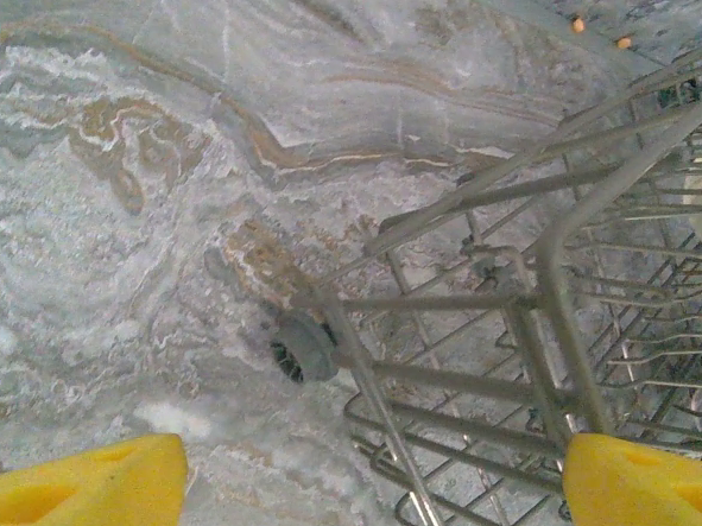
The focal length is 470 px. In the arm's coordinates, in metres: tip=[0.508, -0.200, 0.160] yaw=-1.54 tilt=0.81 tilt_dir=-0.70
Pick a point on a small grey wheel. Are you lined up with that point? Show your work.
Small grey wheel: pixel (303, 344)
Going straight down, the gripper lands at: (196, 397)
Offset right in the image ≈ 0.036 m
Offset up in the image ≈ 0.023 m
Image right, in the arm's axes = (cos(yaw), sin(yaw)) = (cos(-1.54), sin(-1.54)) = (0.031, -1.000)
Image up, in the arm's axes = (-sin(yaw), cos(yaw)) = (1.000, 0.031)
Move = offset right × image right + offset up × image up = 0.036 × (0.031, -1.000) + 0.023 × (1.000, 0.031) = (0.024, -0.035) m
Goal = tip + move = (0.508, -0.200) + (0.024, -0.035) = (0.532, -0.235) m
Length of the move = √(0.024² + (-0.035)²) = 0.042 m
Lined up (within 0.02 m)? 0.042 ≥ 0.02, so no
